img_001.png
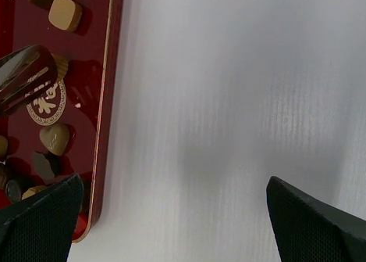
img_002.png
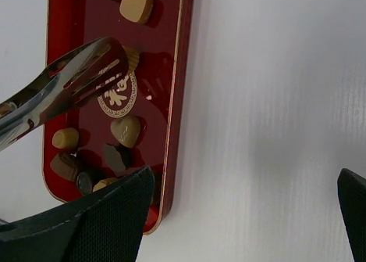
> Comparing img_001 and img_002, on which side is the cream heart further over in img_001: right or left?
Left.
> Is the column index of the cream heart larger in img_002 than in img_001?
Yes.
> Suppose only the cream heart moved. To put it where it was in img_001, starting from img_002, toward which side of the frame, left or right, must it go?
Left.
